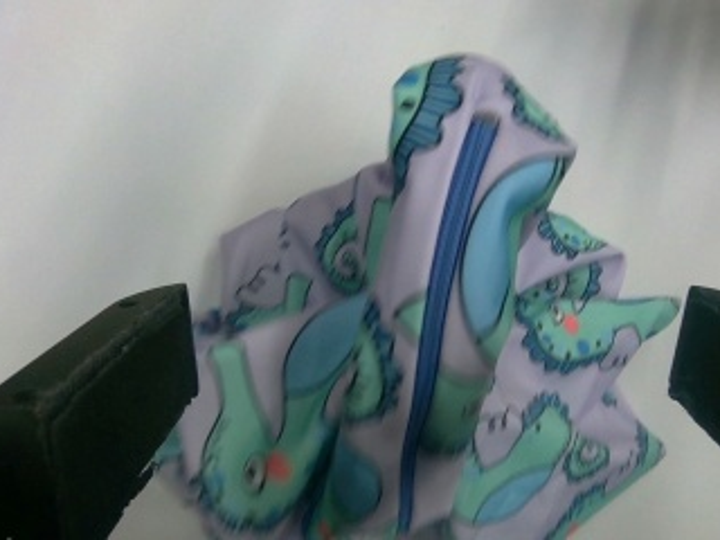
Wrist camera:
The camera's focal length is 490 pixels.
Input: Do you think the spot at pixel x=217, y=219 or the cloth at x=442, y=338 is closer to the camera?
Output: The cloth at x=442, y=338.
Input: Range to the spot at pixel x=417, y=291? Use millimeters. A rough figure will do.
Output: 92 mm.
Input: Relative to the camera, is the spot at pixel x=608, y=426 nearer than the spot at pixel x=232, y=226? Return a boolean.
Output: True
Input: Answer this for the image: the spot at pixel x=12, y=181 closer to the camera than the spot at pixel x=140, y=419? Return a boolean.
Output: False
Input: Compute the norm of the vector from the spot at pixel x=178, y=131 to the cloth at x=442, y=338. Use millimeters. A rough figure will do.
Output: 241 mm.
Input: Find the real distance, not the image one, between the spot at pixel x=232, y=226 and the spot at pixel x=417, y=291. Use millimeters. A rough figure will do.
Output: 199 mm.
Input: How far is the spot at pixel x=178, y=131 from where the picture was taken? Use millimeters. A rough figure will do.
Output: 282 mm.
